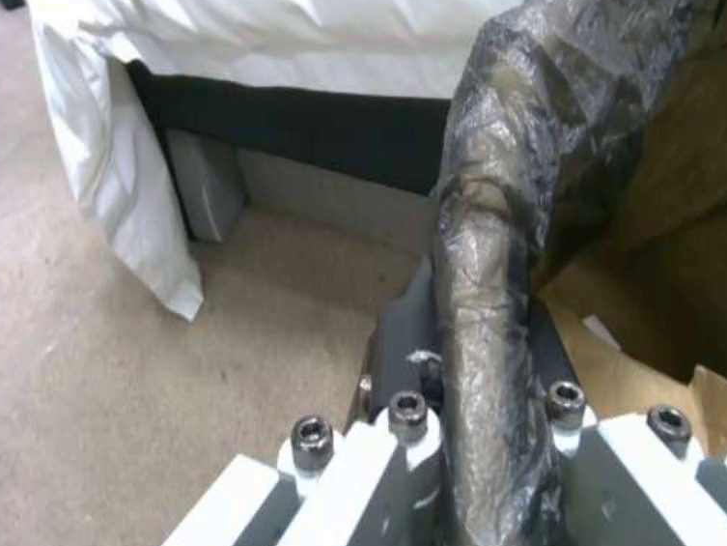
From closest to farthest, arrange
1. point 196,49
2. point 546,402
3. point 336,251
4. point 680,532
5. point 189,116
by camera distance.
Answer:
point 680,532 → point 546,402 → point 196,49 → point 189,116 → point 336,251

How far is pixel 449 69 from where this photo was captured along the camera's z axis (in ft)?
1.344

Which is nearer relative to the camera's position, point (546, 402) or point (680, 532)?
point (680, 532)

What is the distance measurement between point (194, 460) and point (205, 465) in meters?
0.015

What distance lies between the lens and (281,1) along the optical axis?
44.0 centimetres

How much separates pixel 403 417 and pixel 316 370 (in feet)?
1.700

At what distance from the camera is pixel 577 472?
0.094m

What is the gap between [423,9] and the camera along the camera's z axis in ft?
1.276

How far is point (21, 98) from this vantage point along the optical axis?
109.1 cm

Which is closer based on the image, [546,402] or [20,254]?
[546,402]

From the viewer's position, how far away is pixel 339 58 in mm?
453

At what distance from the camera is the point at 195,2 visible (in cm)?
47.7

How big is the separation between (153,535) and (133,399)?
0.499ft

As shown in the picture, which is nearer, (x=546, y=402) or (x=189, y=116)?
(x=546, y=402)

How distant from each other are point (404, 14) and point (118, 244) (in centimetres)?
41.1

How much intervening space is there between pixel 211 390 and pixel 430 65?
0.400 meters

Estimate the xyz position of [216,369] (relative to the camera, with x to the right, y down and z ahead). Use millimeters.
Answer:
(-189, 95, 624)

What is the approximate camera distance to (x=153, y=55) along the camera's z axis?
523 millimetres

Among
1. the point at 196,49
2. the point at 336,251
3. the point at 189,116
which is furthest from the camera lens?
the point at 336,251

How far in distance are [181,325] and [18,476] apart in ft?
0.729

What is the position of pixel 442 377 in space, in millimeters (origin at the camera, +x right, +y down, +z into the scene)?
(19, 18, 108)

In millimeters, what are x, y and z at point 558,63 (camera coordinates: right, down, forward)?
(58, -46, 136)

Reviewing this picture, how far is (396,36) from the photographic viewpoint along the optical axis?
0.414 meters
